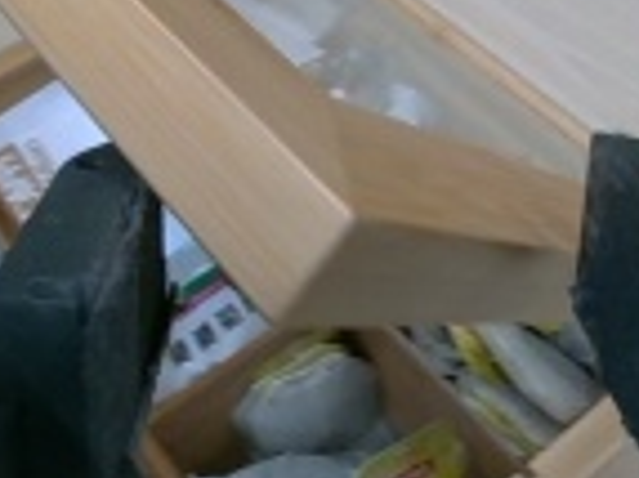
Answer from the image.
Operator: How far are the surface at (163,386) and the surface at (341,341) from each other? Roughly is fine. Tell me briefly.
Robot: ~5 centimetres
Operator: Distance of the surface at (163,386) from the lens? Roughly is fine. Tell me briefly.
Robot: 27 centimetres.
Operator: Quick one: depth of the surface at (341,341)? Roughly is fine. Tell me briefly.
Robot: 28 centimetres or so.
